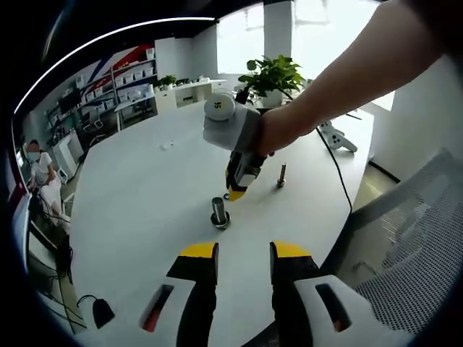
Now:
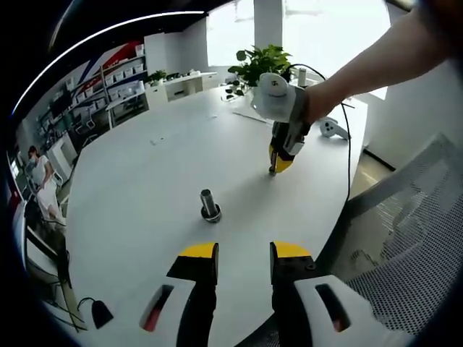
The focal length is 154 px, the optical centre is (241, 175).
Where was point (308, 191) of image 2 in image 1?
[314, 203]
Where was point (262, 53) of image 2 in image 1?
[272, 63]
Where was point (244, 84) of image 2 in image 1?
[254, 94]
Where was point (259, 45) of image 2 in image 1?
[269, 55]
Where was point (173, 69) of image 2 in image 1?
[183, 75]
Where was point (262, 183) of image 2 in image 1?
[270, 193]
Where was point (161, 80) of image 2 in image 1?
[171, 85]
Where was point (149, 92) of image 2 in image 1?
[158, 96]
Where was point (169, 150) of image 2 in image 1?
[178, 155]
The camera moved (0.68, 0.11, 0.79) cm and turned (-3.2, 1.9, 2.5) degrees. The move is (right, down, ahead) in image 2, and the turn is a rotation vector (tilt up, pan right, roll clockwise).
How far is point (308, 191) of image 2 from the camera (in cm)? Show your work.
In image 1: (314, 203)
Lens distortion: too large to triangulate
Estimated depth: about 31.6 cm
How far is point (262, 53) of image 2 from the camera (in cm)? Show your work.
In image 1: (272, 63)
Lens distortion: too large to triangulate
Estimated depth: about 72.5 cm
